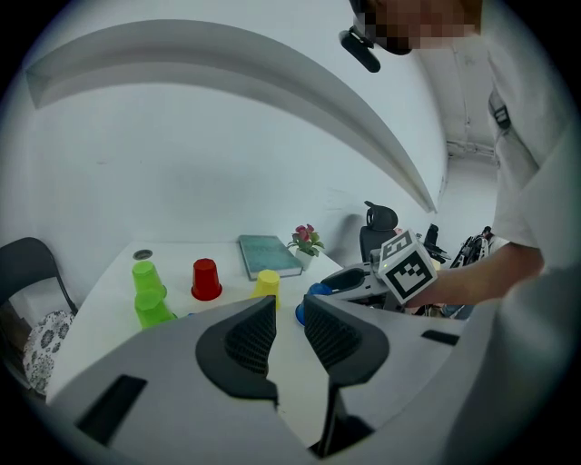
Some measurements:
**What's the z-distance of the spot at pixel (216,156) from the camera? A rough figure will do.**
around 41 cm

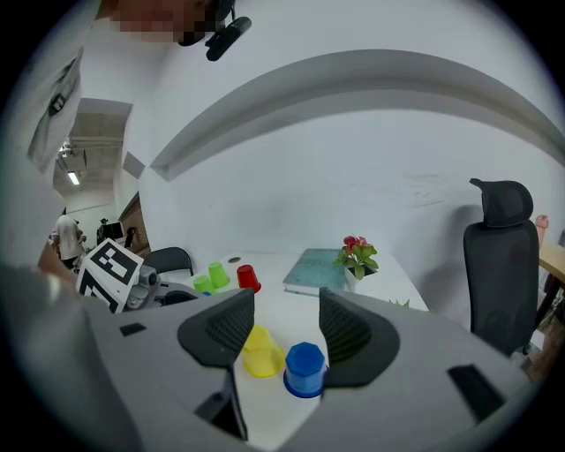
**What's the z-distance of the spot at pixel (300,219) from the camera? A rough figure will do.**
around 56 cm

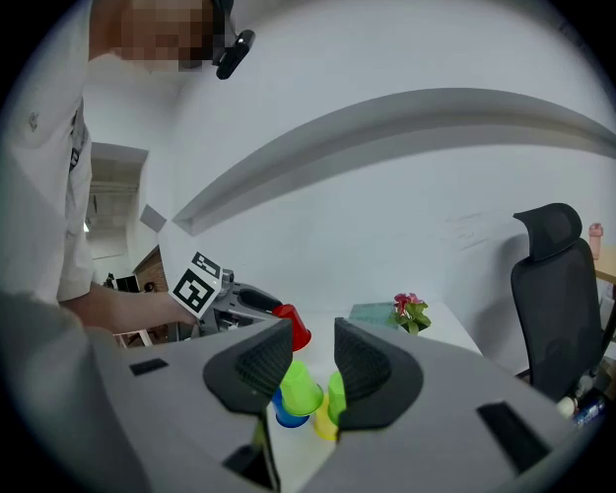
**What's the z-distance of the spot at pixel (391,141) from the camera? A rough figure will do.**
around 45 cm

